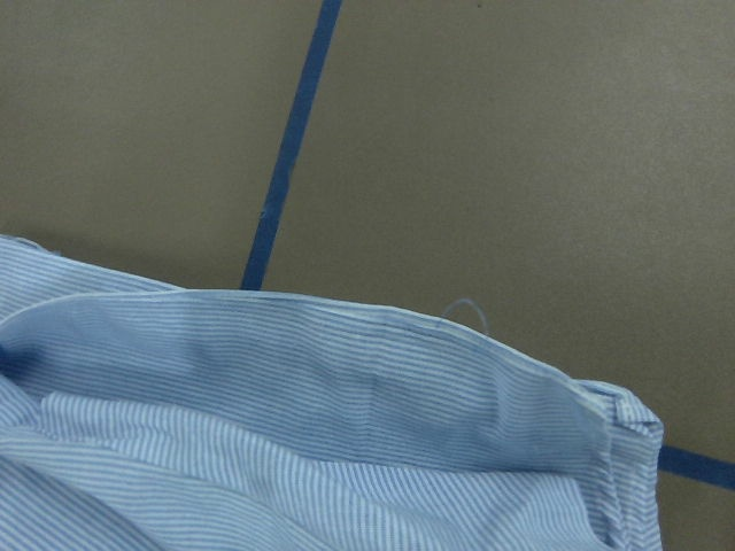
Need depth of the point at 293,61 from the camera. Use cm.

~26.7 cm

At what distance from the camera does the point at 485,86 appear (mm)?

~248 mm

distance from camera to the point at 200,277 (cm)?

~25.1 cm

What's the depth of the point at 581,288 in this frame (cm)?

~22.2 cm

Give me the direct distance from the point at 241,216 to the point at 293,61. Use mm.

~84 mm

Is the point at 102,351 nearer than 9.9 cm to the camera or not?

no

